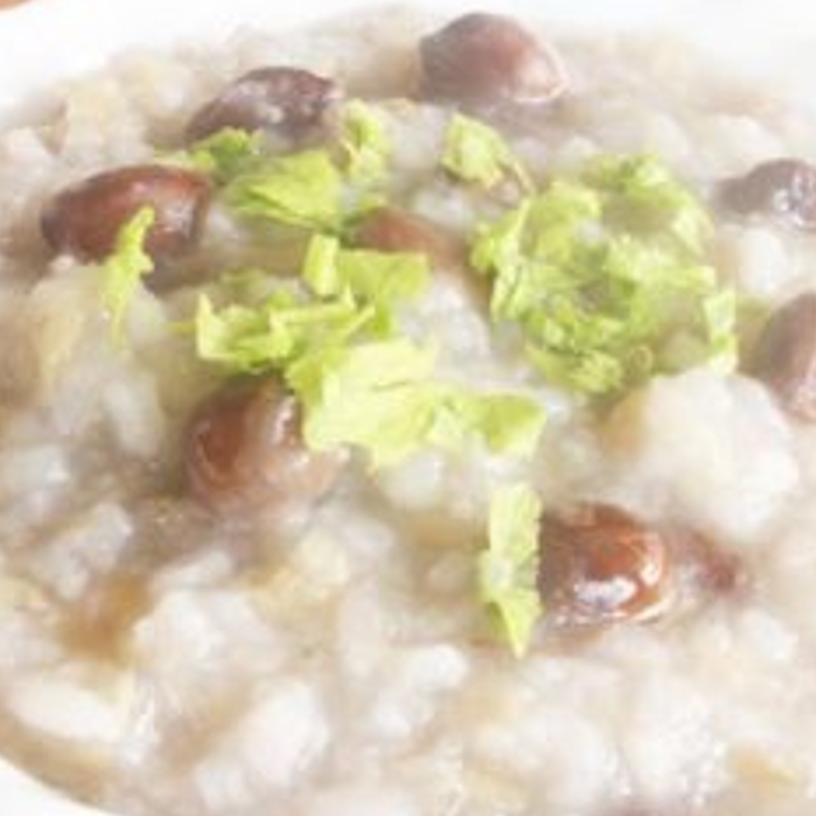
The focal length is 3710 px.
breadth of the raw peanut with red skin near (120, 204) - 9 millimeters
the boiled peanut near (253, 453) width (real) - 12 millimeters
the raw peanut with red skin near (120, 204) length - 15 millimeters
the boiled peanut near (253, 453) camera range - 315 millimeters
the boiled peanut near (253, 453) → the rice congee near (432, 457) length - 16 millimeters
